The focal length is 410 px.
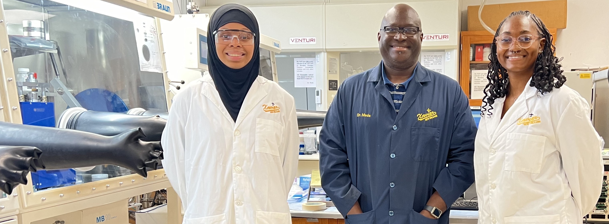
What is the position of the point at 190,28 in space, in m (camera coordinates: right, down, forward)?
(-0.61, -0.44, 2.19)

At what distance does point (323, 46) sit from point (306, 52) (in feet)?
0.66

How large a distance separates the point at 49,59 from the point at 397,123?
116cm

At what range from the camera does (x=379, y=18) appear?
3605mm

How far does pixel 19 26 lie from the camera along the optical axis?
1.18 m

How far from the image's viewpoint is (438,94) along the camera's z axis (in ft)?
4.92

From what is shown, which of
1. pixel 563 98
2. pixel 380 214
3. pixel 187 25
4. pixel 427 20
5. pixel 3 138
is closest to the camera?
pixel 3 138

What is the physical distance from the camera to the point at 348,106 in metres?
1.55

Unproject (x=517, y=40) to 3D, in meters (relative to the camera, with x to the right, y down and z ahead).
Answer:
(0.68, -0.23, 1.32)

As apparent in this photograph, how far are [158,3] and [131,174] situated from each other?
2.04 ft

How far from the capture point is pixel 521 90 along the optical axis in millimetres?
1381

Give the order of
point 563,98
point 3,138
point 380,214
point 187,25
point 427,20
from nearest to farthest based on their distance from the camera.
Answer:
point 3,138
point 563,98
point 380,214
point 187,25
point 427,20

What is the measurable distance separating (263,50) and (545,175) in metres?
1.99

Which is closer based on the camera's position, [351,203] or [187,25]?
[351,203]

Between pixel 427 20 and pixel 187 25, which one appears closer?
pixel 187 25

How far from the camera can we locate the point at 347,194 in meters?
1.47

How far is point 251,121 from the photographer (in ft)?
4.28

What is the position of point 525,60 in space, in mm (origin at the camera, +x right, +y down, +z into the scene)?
(710, -166, 1323)

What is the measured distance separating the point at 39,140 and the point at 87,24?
793 millimetres

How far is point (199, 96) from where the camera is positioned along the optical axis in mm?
1321

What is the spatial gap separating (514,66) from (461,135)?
298 mm

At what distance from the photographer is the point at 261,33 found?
3740 millimetres

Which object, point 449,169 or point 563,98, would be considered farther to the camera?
point 449,169
